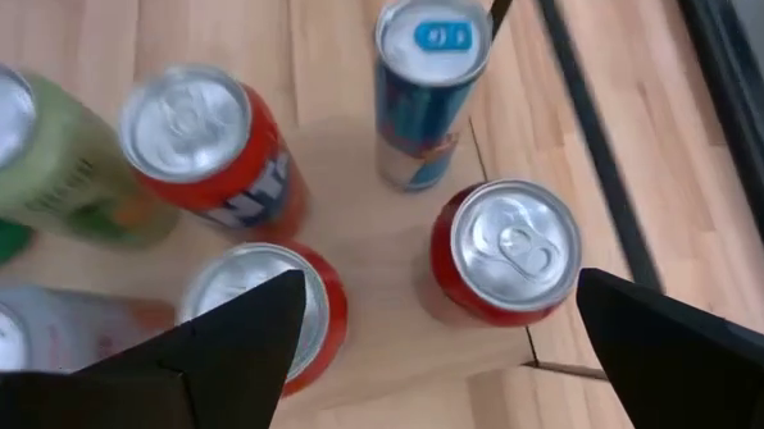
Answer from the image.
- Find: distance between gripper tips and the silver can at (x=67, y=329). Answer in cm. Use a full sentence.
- From the end effector fingertips to the silver can at (x=67, y=329) it is 15.9 centimetres.
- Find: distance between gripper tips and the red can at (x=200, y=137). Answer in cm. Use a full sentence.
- From the end effector fingertips to the red can at (x=200, y=137) it is 12.6 centimetres.
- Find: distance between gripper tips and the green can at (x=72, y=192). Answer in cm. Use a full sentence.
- From the end effector fingertips to the green can at (x=72, y=192) it is 19.2 centimetres.
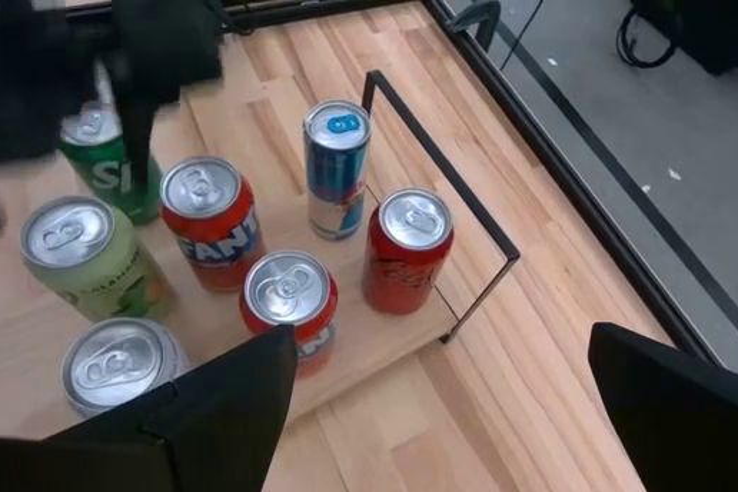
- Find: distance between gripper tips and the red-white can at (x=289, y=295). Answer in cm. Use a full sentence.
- From the end effector fingertips to the red-white can at (x=289, y=295) it is 21.1 centimetres.
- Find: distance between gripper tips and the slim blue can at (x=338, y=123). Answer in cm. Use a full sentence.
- From the end effector fingertips to the slim blue can at (x=338, y=123) it is 28.8 centimetres.
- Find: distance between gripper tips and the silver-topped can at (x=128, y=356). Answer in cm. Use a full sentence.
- From the end effector fingertips to the silver-topped can at (x=128, y=356) it is 23.9 centimetres.
